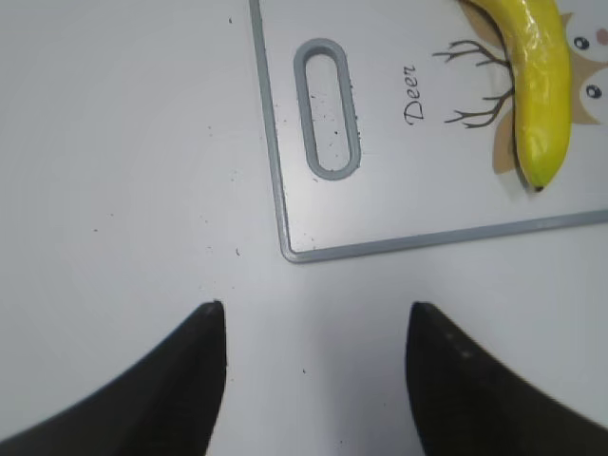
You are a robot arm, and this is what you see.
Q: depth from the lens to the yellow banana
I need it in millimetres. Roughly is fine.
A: The depth is 319 millimetres.
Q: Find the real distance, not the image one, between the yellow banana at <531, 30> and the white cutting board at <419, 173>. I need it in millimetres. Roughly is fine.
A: roughly 120 millimetres
